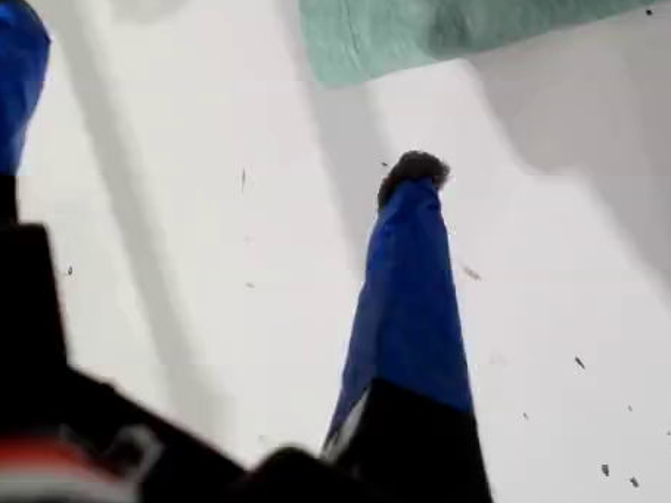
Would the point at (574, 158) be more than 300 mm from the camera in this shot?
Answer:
no
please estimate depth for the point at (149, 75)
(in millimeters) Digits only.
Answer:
294
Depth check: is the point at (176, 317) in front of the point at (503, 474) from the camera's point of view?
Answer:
no
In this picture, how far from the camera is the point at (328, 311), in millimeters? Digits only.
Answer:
278
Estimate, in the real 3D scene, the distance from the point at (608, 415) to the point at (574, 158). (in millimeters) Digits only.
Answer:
79
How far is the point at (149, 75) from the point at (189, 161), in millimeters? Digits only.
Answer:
37
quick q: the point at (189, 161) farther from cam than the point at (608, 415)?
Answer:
yes
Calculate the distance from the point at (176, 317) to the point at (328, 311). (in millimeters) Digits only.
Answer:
102
